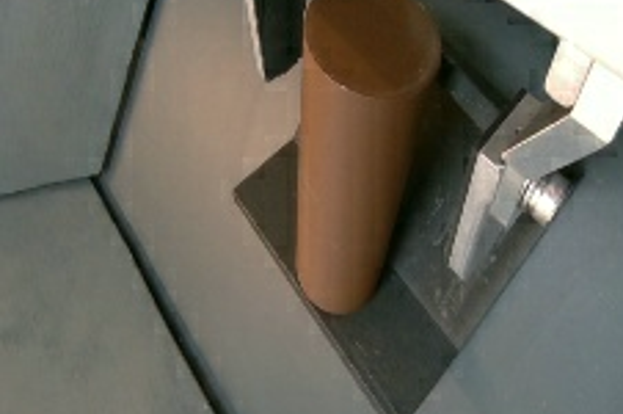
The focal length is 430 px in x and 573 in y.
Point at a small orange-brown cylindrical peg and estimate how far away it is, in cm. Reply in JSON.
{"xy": [370, 51], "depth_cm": 11.9}
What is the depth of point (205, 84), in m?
0.279
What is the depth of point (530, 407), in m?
0.186
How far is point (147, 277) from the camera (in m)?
0.330
